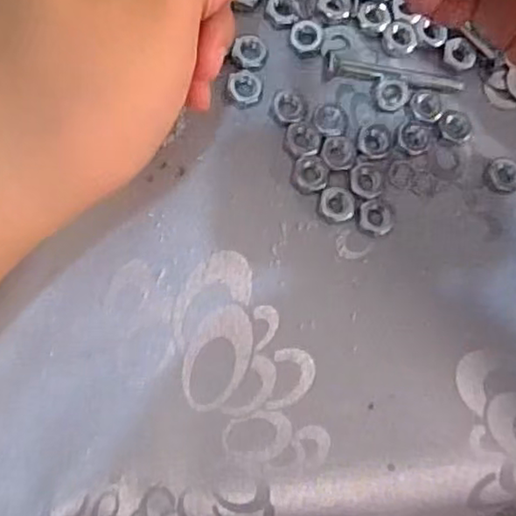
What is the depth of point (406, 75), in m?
0.246
